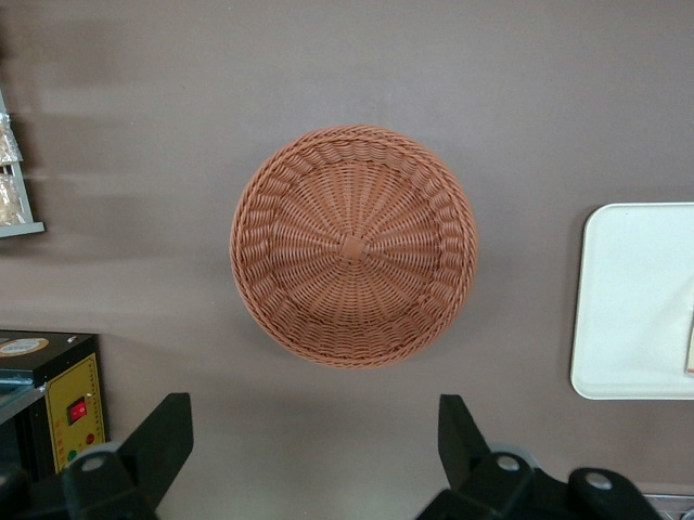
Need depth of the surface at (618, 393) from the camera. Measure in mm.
around 572 mm
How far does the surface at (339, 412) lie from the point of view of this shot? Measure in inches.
around 23.7 in
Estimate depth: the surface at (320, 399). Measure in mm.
around 600 mm
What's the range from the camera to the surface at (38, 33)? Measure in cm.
around 51.8 cm
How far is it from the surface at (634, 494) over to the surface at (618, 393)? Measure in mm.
around 583 mm
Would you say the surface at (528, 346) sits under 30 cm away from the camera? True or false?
false
